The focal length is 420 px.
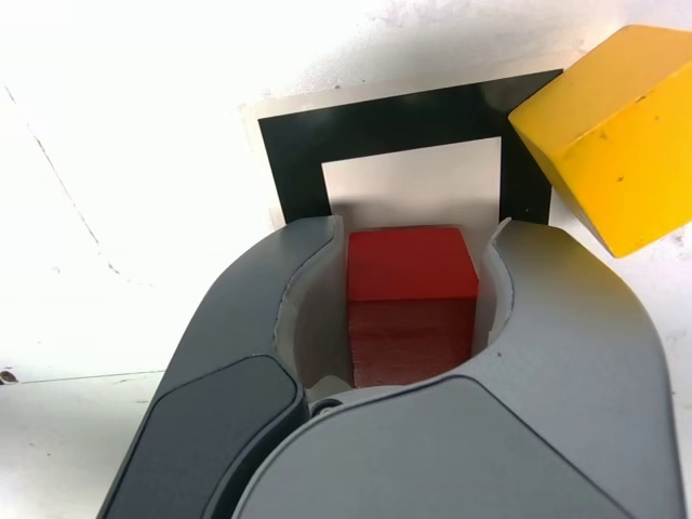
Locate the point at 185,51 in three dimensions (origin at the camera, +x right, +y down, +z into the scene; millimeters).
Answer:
(-49, -65, 129)

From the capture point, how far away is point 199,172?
0.151 metres

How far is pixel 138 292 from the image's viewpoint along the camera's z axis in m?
0.181

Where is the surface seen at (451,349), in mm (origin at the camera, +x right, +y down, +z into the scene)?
(33, 27, 128)

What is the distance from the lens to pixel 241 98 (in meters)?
0.137

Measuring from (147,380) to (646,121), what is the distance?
0.223 meters

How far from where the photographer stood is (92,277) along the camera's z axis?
0.178 meters

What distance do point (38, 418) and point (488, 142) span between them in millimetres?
268

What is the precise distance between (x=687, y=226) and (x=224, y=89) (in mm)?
172

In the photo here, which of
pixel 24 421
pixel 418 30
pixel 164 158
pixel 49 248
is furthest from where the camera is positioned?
pixel 24 421

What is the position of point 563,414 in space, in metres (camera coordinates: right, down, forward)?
(0.030, 0.021, 0.058)

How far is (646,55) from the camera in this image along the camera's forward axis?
104 millimetres

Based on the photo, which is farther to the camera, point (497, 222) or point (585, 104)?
point (497, 222)

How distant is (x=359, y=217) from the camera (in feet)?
0.519

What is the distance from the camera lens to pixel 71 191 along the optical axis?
0.157 m

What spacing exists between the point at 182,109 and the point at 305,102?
4.1cm

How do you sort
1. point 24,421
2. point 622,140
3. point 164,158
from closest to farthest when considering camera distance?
point 622,140 < point 164,158 < point 24,421

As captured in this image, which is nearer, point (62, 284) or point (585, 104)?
point (585, 104)

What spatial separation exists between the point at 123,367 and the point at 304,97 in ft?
0.521

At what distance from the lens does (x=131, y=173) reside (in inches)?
5.98

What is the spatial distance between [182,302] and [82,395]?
93mm

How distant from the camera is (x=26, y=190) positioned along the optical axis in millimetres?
157

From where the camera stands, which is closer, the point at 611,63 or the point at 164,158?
the point at 611,63
